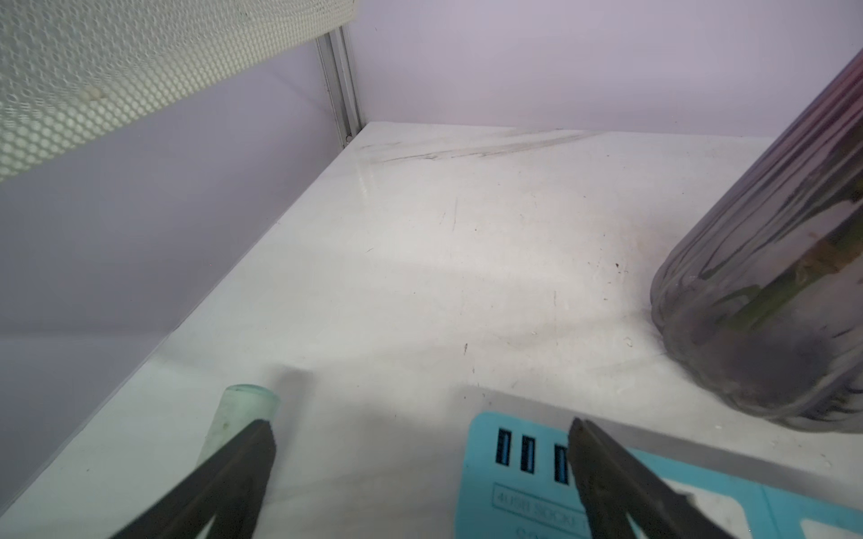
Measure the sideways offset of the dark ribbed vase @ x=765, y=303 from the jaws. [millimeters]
Right by 139 mm.
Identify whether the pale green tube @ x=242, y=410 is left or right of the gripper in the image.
Left.
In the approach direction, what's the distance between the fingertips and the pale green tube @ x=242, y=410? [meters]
~0.032 m.
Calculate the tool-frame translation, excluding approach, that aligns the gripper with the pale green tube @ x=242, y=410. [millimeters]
Left by 83 mm; down by 28 mm.
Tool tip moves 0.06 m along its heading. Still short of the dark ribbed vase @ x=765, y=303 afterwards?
Nope.
